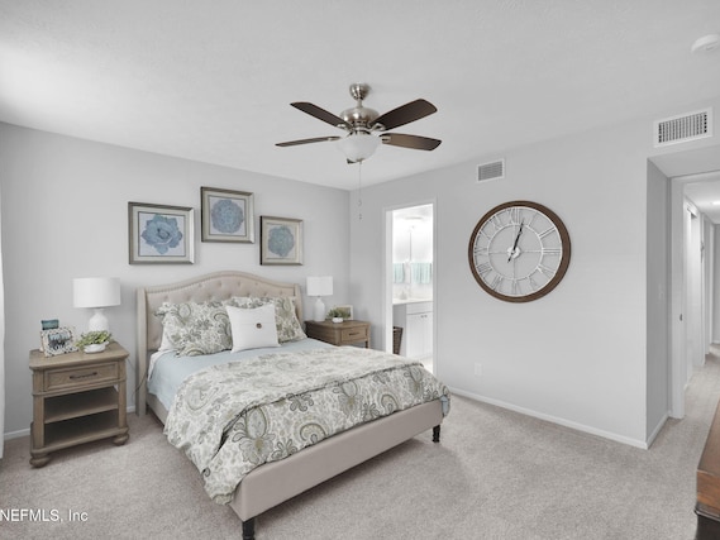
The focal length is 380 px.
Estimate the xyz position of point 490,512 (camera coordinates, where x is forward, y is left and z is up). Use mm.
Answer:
(2166, -728, -1361)

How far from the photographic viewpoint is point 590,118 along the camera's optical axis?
9.57 ft

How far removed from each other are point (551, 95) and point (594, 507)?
99.1 inches

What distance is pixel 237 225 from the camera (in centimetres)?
424

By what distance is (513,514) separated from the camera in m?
2.15

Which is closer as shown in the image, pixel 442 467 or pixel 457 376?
pixel 442 467

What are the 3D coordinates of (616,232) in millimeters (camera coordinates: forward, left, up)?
(3034, -2000, 296)

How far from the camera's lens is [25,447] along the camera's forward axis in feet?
9.41

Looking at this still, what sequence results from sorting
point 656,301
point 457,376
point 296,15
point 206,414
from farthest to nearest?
1. point 457,376
2. point 656,301
3. point 206,414
4. point 296,15

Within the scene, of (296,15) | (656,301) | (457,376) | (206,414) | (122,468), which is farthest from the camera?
(457,376)

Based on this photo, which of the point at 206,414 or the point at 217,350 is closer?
the point at 206,414

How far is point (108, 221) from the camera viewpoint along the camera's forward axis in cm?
344

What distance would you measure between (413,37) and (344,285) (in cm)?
374

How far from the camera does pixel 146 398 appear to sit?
11.5ft

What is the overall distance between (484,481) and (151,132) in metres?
3.60

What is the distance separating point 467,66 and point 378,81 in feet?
1.66

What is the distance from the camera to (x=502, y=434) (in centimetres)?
316

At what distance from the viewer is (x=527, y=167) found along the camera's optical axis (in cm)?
353

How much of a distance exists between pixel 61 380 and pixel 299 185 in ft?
10.3

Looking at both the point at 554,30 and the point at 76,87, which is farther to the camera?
the point at 76,87

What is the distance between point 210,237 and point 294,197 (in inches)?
46.9

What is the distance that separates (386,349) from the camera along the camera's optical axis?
4.94 m

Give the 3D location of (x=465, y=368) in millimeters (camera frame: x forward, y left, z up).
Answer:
(4076, -1105, -1042)
